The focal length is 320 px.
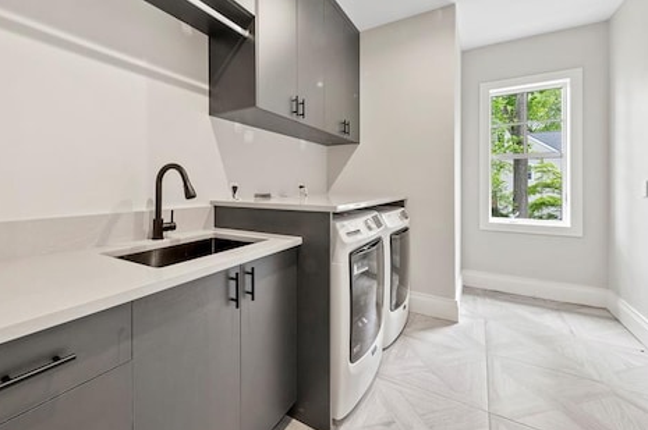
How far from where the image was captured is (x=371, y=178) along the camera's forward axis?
3.08 meters

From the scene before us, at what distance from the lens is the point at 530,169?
348 centimetres

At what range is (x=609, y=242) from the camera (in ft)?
10.2

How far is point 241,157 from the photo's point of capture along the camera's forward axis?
6.97ft

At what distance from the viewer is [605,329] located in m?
2.74

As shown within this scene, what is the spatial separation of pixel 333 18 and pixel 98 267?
95.9 inches

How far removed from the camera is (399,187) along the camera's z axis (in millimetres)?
2955

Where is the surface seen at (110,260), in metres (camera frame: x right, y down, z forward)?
(-0.75, 0.15, 1.10)

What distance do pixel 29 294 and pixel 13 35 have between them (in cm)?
97

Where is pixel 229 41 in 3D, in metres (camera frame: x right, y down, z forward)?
(-0.55, -1.00, 1.72)

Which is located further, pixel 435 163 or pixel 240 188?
pixel 435 163

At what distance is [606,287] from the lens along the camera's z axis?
317cm

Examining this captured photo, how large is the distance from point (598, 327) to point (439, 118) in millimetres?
2082

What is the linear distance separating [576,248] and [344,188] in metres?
2.29

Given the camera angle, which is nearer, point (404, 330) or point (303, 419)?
point (303, 419)

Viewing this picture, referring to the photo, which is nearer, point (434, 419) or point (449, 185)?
point (434, 419)

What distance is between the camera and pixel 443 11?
2600mm

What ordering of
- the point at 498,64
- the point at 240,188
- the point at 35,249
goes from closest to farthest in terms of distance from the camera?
the point at 35,249
the point at 240,188
the point at 498,64

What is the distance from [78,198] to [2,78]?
49 centimetres

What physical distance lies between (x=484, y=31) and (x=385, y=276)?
266cm

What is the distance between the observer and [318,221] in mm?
1530

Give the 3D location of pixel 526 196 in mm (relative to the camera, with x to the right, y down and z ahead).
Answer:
(2136, -219, 3529)

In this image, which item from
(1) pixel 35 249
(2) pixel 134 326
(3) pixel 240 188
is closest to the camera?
(2) pixel 134 326
